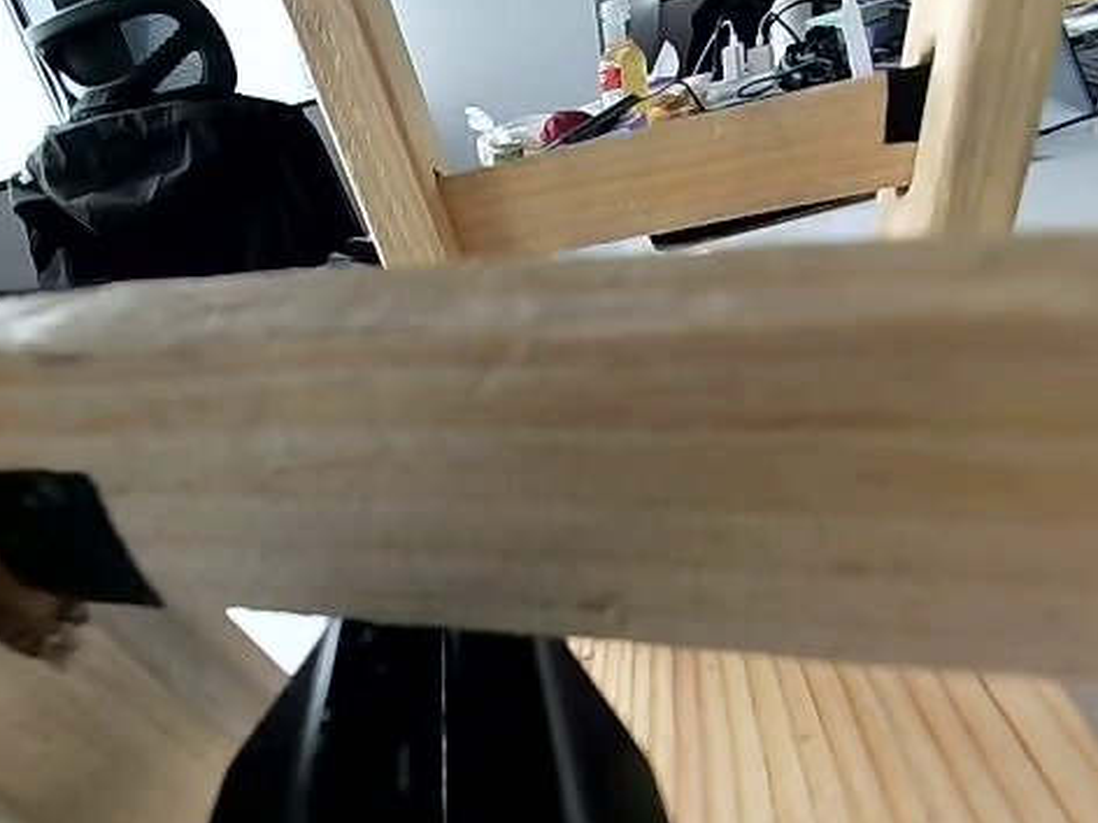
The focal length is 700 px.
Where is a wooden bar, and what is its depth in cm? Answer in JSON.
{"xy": [859, 452], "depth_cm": 4.6}
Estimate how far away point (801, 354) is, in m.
0.045
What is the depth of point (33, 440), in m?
0.067
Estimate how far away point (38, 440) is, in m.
0.067
